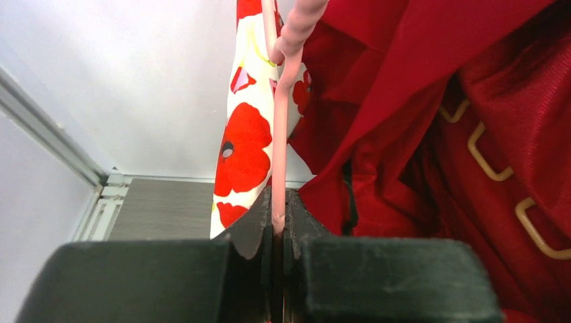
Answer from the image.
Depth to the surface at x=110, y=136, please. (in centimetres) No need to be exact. 51 cm
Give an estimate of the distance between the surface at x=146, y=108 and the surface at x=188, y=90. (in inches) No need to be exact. 3 in
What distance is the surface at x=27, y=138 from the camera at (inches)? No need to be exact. 18 in
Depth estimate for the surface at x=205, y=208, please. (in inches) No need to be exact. 23 in
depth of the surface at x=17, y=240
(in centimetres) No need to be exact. 45 cm
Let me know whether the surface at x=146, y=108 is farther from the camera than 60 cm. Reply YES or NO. NO
